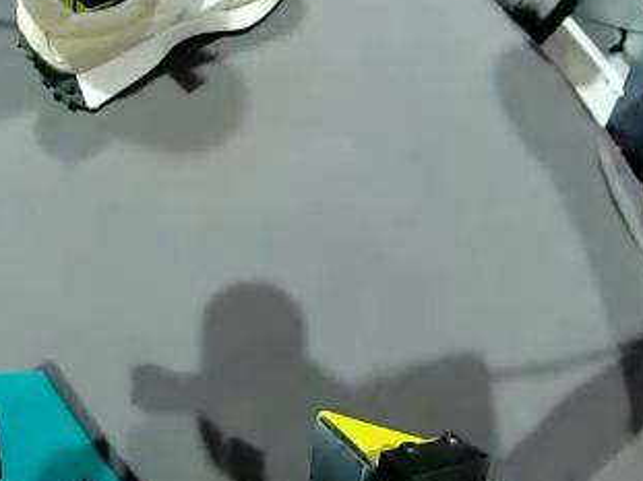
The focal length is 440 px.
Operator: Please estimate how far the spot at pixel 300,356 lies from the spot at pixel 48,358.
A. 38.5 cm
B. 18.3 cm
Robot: B.
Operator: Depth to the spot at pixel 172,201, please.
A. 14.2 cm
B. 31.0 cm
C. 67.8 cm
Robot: B.
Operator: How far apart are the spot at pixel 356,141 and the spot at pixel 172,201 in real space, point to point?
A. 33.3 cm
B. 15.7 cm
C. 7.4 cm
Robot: B.
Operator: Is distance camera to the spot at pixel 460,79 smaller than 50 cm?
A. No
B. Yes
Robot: B.
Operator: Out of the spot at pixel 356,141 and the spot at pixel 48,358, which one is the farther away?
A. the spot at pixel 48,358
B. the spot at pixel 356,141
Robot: B.
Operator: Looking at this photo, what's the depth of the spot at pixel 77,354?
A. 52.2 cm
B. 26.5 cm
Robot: B.
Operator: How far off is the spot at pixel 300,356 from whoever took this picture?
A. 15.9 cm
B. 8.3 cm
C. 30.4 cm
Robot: C.
